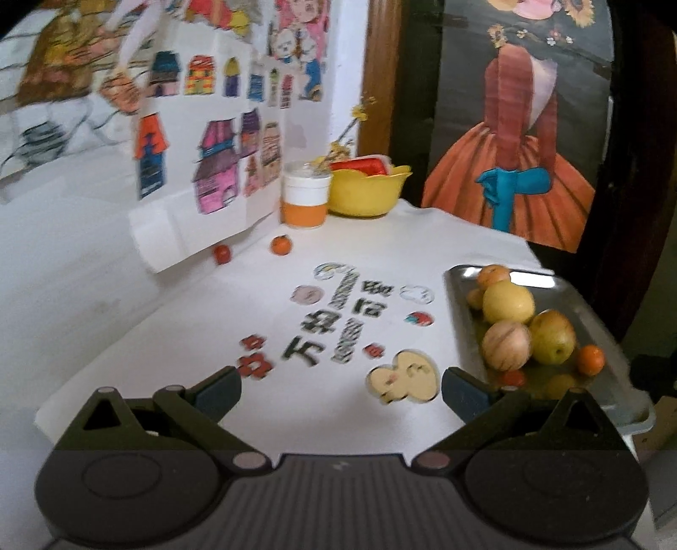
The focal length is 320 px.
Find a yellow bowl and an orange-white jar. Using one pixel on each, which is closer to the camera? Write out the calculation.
Yellow bowl: pixel (356, 193), depth ≈ 55.3 cm
Orange-white jar: pixel (304, 188), depth ≈ 48.9 cm
Comparison: 48.9 < 55.3
Closer to the camera: orange-white jar
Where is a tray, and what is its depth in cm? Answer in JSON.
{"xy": [549, 291], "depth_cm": 39.3}
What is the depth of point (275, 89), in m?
0.41
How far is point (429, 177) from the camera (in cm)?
89.3
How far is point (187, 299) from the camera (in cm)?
31.4
